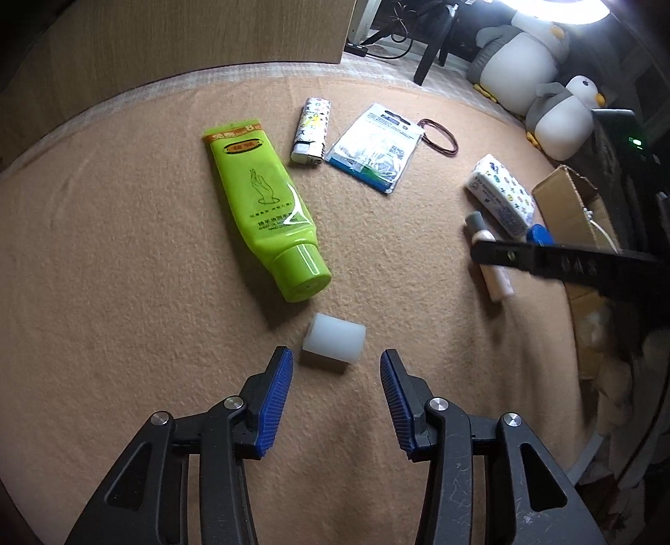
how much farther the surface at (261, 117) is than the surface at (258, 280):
3.7cm.
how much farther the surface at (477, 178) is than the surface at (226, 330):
5.9cm.
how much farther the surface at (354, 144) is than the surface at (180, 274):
5.1cm.
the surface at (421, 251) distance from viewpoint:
17.5cm.
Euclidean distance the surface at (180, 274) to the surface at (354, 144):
15.8cm.
